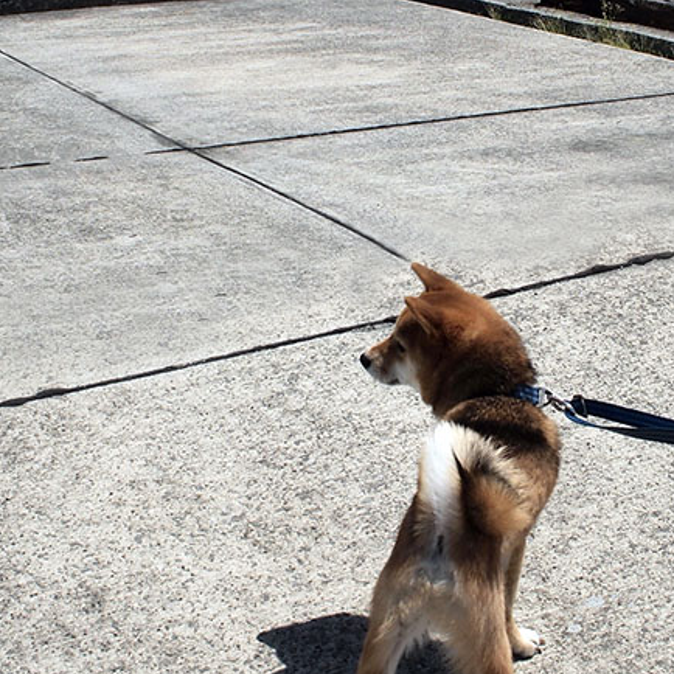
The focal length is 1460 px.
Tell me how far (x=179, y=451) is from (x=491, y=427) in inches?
53.3

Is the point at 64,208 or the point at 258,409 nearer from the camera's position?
the point at 258,409

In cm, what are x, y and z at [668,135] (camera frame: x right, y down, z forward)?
(162, -98, 706)

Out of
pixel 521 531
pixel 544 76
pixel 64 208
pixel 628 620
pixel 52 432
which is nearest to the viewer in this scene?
pixel 521 531

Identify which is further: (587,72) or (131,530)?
(587,72)

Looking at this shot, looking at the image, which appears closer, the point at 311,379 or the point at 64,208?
the point at 311,379

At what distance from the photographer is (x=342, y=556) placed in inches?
135

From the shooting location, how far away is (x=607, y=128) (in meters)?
7.23

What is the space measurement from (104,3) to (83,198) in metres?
5.26

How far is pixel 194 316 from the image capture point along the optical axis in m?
4.82

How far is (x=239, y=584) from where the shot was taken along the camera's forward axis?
3325mm

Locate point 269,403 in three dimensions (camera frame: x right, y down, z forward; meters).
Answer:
(-0.19, 0.19, 4.19)

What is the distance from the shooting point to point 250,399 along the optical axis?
421cm

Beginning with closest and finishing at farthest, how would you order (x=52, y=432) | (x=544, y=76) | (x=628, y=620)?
(x=628, y=620), (x=52, y=432), (x=544, y=76)

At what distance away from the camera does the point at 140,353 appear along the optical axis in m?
4.54

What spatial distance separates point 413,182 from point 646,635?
344 cm

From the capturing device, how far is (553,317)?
15.7 ft

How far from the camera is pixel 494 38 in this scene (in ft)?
32.0

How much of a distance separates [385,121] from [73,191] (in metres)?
1.88

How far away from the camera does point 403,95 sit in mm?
8036

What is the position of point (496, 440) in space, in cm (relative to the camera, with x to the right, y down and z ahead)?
(30, 19, 275)

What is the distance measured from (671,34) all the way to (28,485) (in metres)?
6.82

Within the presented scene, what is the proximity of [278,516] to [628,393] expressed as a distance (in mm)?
1202
